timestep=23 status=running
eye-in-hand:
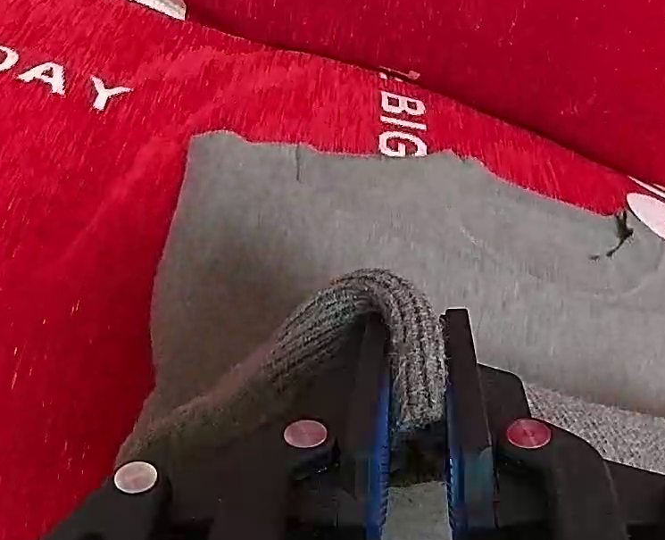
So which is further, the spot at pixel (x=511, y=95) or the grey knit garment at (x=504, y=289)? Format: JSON {"answer": "spot at pixel (x=511, y=95)"}
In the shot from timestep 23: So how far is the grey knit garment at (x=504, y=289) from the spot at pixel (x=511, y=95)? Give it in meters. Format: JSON {"answer_m": 0.164}
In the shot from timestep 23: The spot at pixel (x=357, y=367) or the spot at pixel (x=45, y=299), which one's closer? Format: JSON {"answer": "spot at pixel (x=357, y=367)"}
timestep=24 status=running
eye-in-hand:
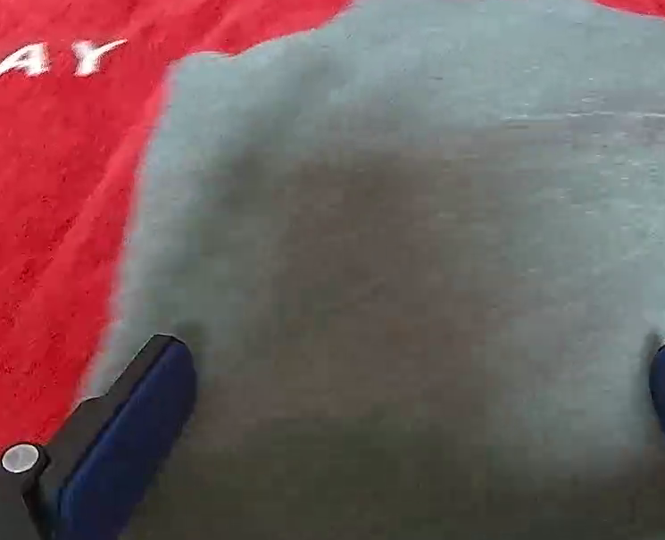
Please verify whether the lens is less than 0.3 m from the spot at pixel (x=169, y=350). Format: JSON {"answer": true}
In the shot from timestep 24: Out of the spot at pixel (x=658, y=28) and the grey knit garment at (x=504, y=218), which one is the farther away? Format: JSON {"answer": "spot at pixel (x=658, y=28)"}
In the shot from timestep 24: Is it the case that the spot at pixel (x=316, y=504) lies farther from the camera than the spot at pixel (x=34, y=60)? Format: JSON {"answer": false}
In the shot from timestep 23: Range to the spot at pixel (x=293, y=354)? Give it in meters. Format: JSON {"answer_m": 0.130}
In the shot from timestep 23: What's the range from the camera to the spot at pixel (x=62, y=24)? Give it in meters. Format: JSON {"answer_m": 0.328}
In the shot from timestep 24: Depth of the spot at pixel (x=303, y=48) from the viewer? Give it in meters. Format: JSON {"answer_m": 0.171}
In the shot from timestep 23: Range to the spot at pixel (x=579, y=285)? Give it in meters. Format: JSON {"answer_m": 0.302}
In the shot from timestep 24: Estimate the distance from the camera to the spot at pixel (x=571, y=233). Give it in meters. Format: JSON {"answer_m": 0.125}
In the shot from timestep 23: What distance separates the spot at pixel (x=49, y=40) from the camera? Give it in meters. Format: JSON {"answer_m": 0.315}
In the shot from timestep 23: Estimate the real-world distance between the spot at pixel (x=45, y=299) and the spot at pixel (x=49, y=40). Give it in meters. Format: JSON {"answer_m": 0.192}
